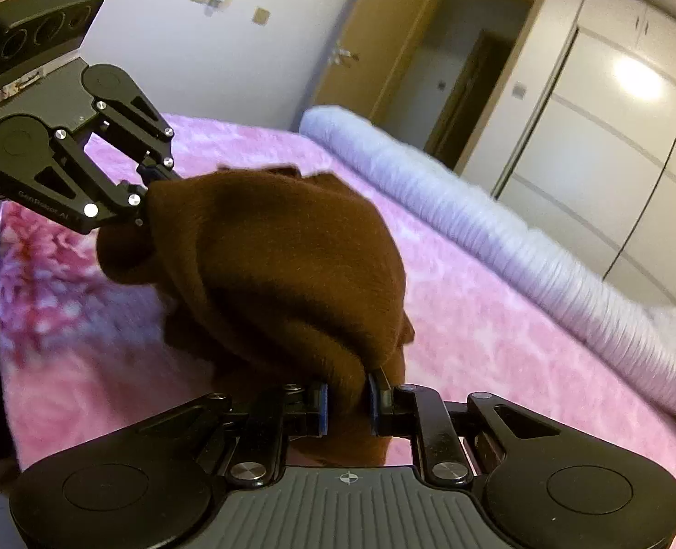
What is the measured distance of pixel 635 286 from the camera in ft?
4.510

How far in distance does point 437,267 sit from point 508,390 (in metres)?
0.261

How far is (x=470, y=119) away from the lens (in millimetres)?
2684

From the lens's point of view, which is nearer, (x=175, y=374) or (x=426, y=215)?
(x=175, y=374)

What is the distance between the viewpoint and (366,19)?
1.610 metres

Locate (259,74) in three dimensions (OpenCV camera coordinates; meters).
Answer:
(-0.465, -1.165, 1.704)

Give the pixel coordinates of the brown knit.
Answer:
(276, 266)

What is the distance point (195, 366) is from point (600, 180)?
2.098 meters

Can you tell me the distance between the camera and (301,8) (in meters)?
1.516

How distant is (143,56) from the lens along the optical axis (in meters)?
1.199

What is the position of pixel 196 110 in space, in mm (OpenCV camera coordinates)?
(-778, -901, 1602)

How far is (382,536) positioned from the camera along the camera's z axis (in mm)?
38

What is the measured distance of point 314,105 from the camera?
1826 mm

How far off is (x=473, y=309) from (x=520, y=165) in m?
1.754

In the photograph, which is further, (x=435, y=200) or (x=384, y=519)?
(x=435, y=200)

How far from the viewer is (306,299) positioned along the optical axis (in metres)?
0.097

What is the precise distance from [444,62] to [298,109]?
65.67 inches

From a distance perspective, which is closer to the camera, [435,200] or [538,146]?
[435,200]
